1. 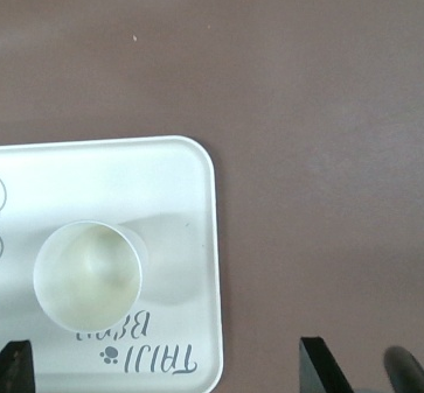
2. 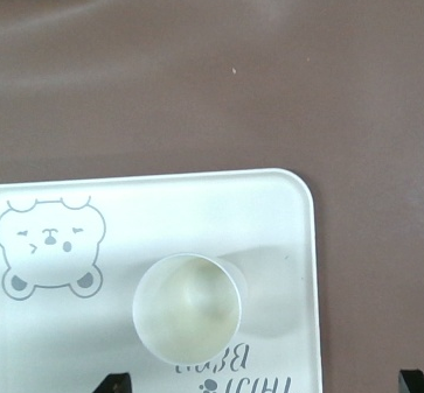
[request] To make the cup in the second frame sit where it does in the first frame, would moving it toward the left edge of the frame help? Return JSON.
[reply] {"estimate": "yes"}
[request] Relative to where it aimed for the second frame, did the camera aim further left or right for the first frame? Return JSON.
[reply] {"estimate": "right"}
